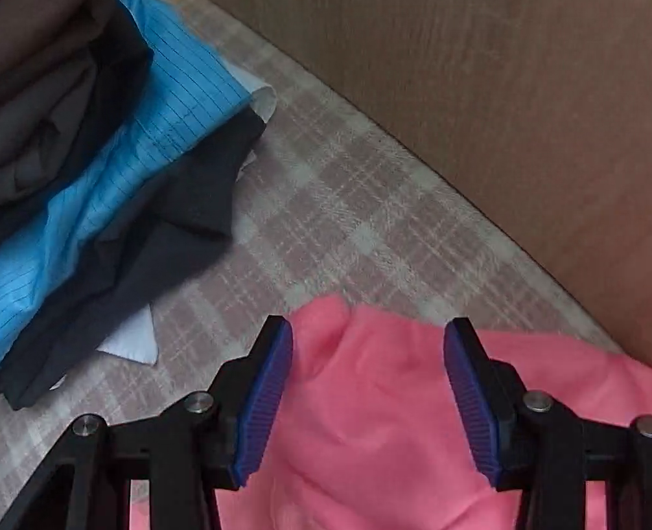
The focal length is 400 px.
Prompt: Can you estimate how far the spot at 375,19 is from the spot at 52,311 (inches)?
Response: 9.1

Prompt: distance the spot at 258,264 and the spot at 617,431
[inches]
Response: 7.5

Prompt: Need depth of the spot at 186,194 from the camera. [inches]
Response: 8.0

Prompt: please estimate depth for the spot at 498,219
[inches]
Response: 7.3

Prompt: Q: distance between the spot at 498,219 and the spot at 186,194 (inches)?
Response: 6.4

